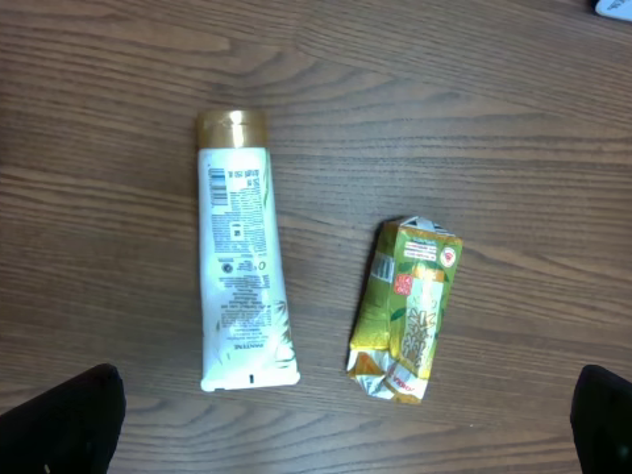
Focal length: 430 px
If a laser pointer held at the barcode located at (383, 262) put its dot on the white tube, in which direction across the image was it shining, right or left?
left
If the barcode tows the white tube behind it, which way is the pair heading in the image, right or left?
right
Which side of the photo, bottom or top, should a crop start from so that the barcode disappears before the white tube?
top
